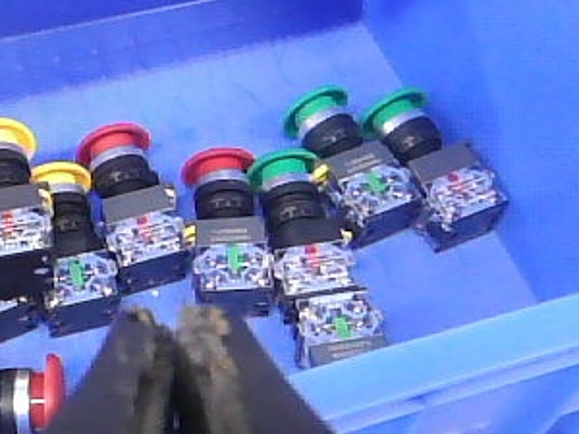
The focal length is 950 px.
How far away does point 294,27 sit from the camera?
55.2 cm

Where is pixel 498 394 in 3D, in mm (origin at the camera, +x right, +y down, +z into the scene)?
(65, 55, 316)

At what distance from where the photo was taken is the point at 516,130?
0.45 m

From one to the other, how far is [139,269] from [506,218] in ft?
0.58

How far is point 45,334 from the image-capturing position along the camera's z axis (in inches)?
16.66

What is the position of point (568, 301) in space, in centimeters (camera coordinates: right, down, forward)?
(7.8, 2.3, 28.4)

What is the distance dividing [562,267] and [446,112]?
10.1 centimetres

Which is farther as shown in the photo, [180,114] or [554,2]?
[180,114]

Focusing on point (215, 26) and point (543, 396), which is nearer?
point (543, 396)

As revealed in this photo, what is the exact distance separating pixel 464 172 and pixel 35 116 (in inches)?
8.66

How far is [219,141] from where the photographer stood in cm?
49.7

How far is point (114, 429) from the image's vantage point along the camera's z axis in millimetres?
83

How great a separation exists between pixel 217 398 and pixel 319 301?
1.088ft

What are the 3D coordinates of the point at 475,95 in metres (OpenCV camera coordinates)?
(0.089, -0.059, 0.472)

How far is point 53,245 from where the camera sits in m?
0.39

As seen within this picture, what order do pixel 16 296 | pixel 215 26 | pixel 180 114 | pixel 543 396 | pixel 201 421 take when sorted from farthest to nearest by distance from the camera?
pixel 215 26 > pixel 180 114 > pixel 16 296 > pixel 543 396 > pixel 201 421

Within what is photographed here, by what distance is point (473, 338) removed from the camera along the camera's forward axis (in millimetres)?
272

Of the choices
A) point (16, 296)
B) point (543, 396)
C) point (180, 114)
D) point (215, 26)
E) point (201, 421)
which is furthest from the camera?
point (215, 26)

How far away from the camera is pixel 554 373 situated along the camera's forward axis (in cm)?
30.8

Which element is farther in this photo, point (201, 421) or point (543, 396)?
point (543, 396)

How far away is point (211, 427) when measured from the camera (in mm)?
89

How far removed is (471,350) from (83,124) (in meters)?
0.28

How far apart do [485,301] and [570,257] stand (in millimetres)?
46
